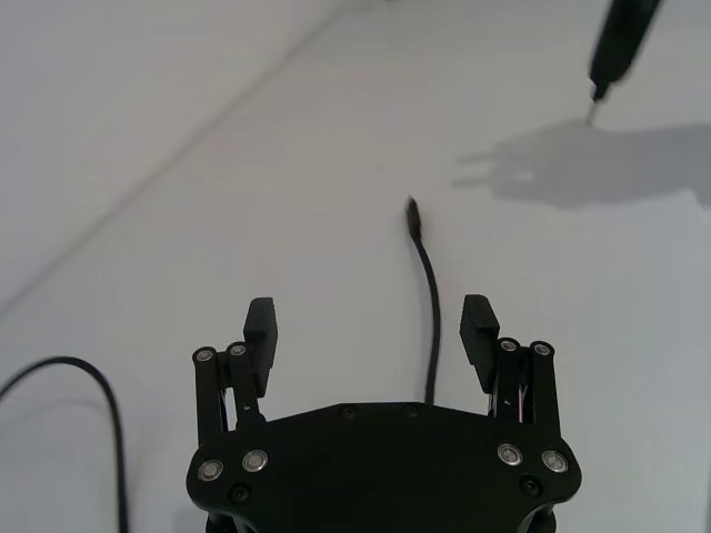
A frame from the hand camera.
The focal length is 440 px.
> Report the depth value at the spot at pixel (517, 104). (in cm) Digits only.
35.4
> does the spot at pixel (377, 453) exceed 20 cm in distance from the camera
No
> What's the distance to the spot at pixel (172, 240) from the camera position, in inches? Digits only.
14.4
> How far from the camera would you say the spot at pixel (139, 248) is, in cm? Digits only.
36.9
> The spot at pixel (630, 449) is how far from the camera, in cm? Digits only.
18.0
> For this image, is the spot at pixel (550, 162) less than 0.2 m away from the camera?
No
